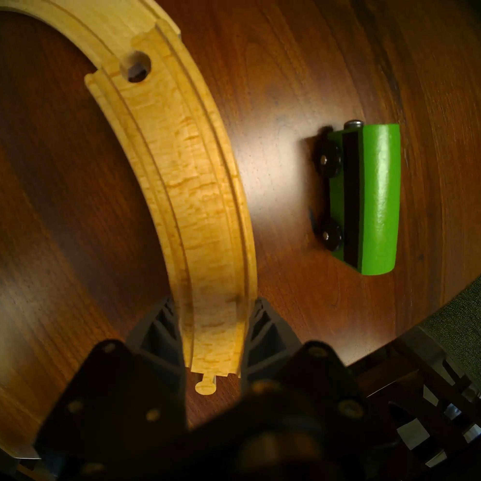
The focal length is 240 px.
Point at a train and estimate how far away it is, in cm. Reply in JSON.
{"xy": [366, 198], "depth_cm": 10.1}
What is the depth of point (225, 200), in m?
0.099
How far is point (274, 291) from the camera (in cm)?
15.0
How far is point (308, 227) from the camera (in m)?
0.139
